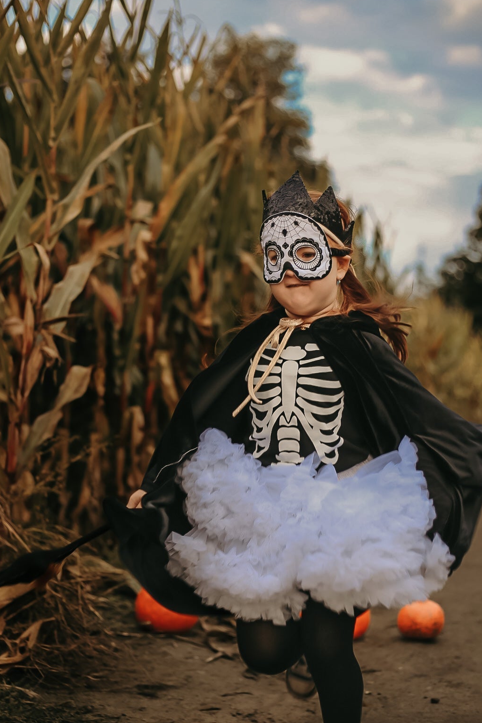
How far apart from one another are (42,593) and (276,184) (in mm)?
3627

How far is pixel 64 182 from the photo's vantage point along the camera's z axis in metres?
3.86

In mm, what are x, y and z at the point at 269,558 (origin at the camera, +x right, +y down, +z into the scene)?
(69, 479, 2121)

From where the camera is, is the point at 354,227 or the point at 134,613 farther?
the point at 134,613

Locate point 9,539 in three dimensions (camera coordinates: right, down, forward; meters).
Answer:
(-0.82, 0.63, 3.06)

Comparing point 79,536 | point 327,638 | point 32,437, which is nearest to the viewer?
point 327,638

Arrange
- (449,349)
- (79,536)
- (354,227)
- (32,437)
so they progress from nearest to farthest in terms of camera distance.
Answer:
(354,227), (32,437), (79,536), (449,349)

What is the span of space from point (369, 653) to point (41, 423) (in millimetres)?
1556

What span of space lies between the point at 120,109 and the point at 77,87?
891mm

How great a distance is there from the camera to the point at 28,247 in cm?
311

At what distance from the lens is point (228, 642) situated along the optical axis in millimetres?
3549

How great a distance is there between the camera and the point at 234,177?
15.5 feet

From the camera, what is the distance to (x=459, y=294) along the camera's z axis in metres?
26.1

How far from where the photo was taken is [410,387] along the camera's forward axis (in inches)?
92.0

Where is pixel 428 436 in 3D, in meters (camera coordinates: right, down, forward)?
(0.49, 0.20, 2.29)

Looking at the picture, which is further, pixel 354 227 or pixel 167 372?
pixel 167 372

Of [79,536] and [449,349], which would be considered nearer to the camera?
[79,536]

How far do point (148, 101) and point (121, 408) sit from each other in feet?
4.44

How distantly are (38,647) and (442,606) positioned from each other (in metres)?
2.00

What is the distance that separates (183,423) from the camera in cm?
251

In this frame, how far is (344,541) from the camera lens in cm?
206

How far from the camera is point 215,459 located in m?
2.39

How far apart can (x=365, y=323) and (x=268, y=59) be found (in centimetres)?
2138
